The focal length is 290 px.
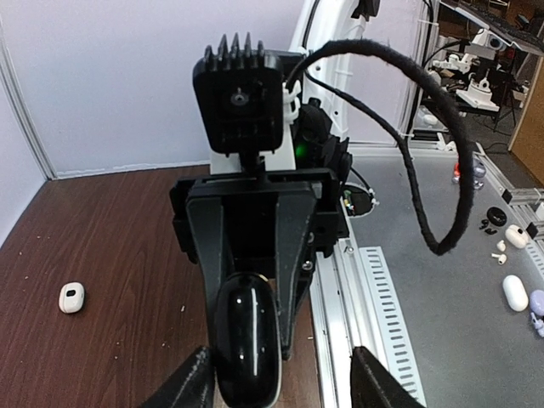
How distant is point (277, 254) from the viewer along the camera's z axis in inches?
5.02

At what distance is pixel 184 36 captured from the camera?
0.495 m

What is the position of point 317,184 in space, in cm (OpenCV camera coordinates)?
(2.2, -1.7, 16.6)

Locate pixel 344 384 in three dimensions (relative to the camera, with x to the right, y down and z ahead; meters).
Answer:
(0.080, 0.211, 0.301)

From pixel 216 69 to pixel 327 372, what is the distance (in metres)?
0.344

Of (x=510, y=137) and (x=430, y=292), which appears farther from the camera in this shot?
(x=510, y=137)

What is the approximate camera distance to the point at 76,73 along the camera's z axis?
0.511 meters

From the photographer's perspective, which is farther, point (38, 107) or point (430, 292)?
point (38, 107)

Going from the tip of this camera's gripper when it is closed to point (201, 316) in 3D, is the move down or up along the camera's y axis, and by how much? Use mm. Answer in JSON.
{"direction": "down", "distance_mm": 93}

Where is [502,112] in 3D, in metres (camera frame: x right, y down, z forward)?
(3.196, -1.430, 3.060)

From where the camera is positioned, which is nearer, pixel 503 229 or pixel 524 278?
pixel 524 278

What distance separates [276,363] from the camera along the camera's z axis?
8.8 centimetres

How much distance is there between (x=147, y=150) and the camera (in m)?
0.675

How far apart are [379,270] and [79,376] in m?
0.479

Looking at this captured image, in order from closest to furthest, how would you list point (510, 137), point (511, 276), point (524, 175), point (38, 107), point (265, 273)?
point (265, 273) < point (511, 276) < point (38, 107) < point (524, 175) < point (510, 137)

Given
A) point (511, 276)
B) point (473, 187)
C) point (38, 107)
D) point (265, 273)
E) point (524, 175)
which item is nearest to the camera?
point (473, 187)

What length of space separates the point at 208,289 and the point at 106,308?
37.0 centimetres

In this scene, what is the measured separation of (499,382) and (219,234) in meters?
0.426

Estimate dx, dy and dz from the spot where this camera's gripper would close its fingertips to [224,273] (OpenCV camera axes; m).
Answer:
(-0.026, -0.026, 0.031)

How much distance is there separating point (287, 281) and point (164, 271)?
1.204 ft

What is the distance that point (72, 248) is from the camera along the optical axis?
459 millimetres

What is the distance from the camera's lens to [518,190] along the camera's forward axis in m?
0.537

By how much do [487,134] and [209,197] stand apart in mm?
3451

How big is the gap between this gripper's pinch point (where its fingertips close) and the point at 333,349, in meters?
0.281

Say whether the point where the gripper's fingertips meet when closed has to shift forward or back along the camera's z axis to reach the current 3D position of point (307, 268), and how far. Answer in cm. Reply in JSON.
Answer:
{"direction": "forward", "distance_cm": 7.2}

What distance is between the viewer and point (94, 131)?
620mm

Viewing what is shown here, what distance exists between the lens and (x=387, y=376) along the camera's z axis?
0.070 metres
